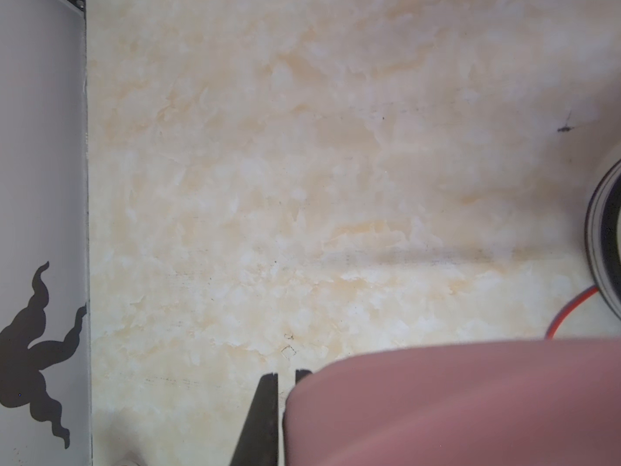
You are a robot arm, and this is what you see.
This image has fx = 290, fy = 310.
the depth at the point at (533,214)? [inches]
roughly 10.3 in
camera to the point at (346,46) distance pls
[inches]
roughly 11.7 in
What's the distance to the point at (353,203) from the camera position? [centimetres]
roughly 29.6 cm
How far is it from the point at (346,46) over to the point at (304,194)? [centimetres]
roughly 14.7 cm
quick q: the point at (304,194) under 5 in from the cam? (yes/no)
no
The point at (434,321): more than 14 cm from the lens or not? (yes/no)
yes
